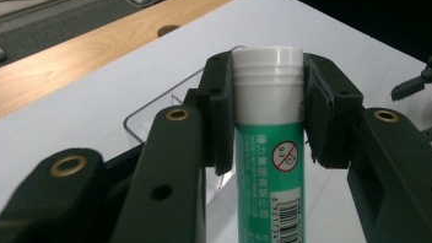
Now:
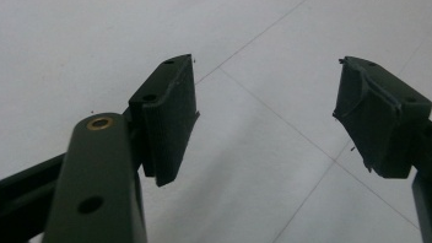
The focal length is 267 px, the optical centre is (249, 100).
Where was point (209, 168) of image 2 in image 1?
out of view
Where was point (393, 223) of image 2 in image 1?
out of view
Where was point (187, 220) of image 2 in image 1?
out of view
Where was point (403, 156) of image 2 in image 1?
on the gripper
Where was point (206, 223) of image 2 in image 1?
out of view
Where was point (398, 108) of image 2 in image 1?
on the gripper
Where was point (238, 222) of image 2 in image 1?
out of view
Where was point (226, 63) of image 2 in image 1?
out of view
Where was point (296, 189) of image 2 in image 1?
out of view
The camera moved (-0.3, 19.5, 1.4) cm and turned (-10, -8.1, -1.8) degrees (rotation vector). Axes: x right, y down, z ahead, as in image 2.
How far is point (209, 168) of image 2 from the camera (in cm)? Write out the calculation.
Same point in image 1: out of view, so can't triangulate
Depth ≈ 14.2 cm
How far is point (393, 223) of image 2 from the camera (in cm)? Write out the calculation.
Same point in image 1: out of view, so can't triangulate
Depth ≈ 13.5 cm
